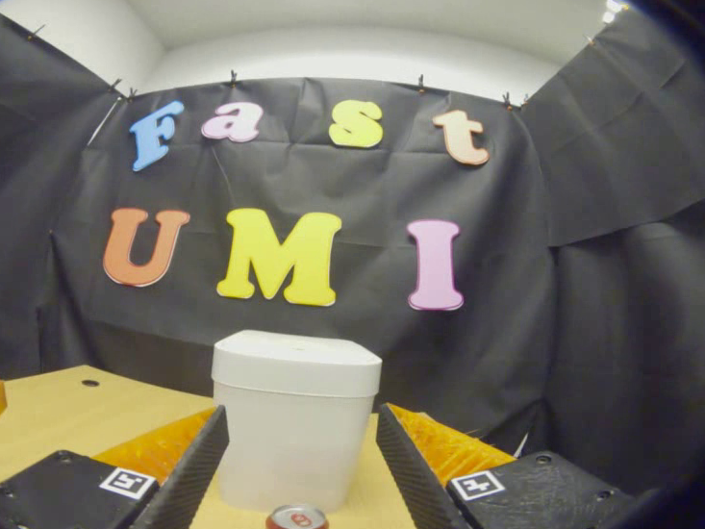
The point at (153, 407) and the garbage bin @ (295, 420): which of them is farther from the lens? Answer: That's the point at (153, 407).
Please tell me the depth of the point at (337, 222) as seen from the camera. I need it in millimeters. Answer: Approximately 921 mm.
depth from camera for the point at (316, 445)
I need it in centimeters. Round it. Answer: Roughly 31 cm.
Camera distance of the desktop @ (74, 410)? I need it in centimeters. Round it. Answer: The depth is 40 cm.
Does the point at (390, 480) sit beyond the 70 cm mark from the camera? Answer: No
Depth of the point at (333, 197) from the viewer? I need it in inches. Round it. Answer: Looks like 37 in.
